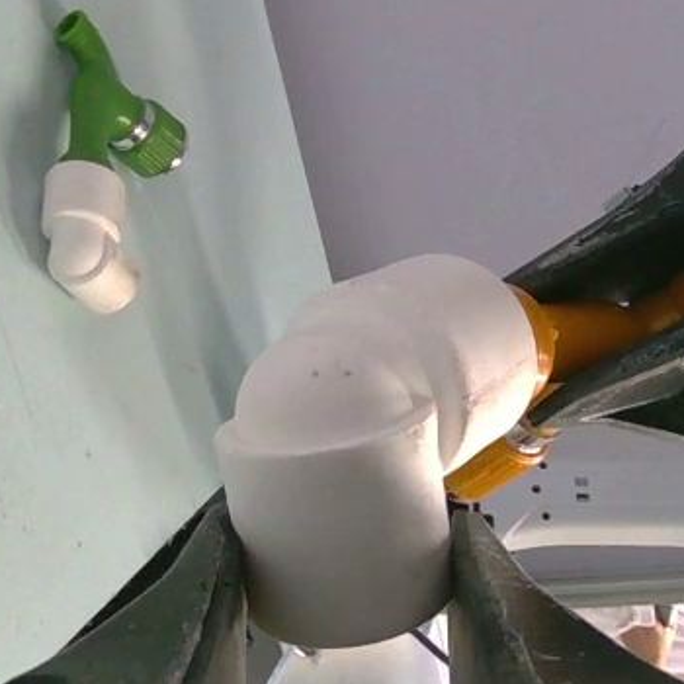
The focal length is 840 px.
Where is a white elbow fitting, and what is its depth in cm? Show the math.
Pixel: (92, 270)
Edges: (76, 161), (97, 312)
Size in pixels = √((97 − 76)² + (312 − 161)²) = 152 px
True size ≈ 7.1 cm
Distance from the camera = focal length × true size / size in pixels = 840 × 7.1 / 152 = 39.2 cm
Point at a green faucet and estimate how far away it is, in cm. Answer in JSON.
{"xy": [126, 129], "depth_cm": 44.1}
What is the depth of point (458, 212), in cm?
81.0
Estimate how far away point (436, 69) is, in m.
0.77
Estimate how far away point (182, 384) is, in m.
0.52
